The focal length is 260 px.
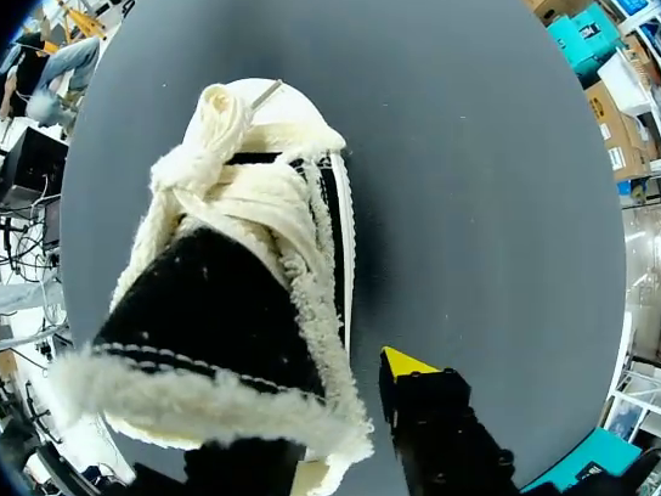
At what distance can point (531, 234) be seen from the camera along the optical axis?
0.534 feet

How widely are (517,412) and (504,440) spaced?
0.037 m

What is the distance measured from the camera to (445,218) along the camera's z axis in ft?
0.520

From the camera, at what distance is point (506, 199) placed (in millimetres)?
162

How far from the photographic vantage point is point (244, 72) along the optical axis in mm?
156

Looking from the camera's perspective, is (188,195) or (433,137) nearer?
(188,195)

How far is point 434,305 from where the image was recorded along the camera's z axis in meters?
0.156

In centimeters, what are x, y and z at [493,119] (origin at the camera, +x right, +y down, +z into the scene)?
(13.8, -11.1, 16.5)

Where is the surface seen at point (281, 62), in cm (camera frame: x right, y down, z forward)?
(-4.1, -14.3, 15.8)

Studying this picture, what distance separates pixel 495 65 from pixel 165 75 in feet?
1.041

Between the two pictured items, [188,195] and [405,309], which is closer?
[188,195]

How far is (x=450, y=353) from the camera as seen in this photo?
156mm

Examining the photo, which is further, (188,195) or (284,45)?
(284,45)

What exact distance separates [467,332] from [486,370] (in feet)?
0.143

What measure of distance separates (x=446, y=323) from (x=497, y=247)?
0.227ft

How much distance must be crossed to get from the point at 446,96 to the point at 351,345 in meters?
0.200

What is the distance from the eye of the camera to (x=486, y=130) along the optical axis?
0.538 feet

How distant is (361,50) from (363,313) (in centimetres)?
20.1

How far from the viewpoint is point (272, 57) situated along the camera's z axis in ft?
0.517

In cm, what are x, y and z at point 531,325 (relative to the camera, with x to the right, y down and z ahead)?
(17.0, 6.6, 16.0)

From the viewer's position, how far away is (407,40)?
0.164 m
